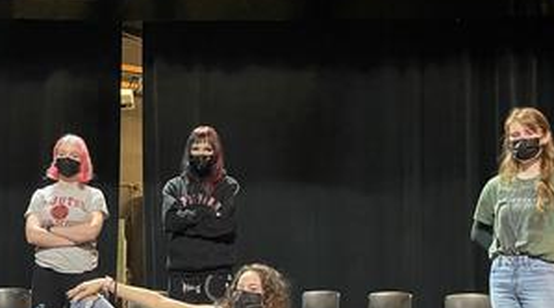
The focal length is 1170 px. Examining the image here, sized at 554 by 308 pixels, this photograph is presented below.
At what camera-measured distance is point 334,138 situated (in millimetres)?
11532

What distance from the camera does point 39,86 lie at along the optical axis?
1156 centimetres

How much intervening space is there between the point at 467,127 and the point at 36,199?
6893mm

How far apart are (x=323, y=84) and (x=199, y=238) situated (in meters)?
6.23

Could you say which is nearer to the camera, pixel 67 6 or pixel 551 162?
pixel 551 162

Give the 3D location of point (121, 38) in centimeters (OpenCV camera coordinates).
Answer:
(-154, -115, 1159)

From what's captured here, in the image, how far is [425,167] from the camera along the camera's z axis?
11519 millimetres

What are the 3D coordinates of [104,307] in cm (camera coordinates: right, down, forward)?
(-67, 59, 447)

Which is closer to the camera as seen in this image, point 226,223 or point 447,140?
point 226,223

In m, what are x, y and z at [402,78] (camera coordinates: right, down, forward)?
(1.23, -0.73, 11.60)

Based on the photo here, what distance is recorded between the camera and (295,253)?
11.4 metres

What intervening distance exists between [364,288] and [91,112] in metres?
3.18

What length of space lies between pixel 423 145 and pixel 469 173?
520 millimetres

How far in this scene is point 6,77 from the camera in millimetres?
11560

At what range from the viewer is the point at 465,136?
11.5 metres

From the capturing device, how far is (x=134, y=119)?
1337 cm

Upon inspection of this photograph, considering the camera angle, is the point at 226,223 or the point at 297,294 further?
the point at 297,294

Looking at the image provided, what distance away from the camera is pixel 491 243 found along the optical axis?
16.3ft

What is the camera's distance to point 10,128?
37.8 ft

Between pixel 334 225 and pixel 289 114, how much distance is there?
1176 mm

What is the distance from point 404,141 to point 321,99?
915mm
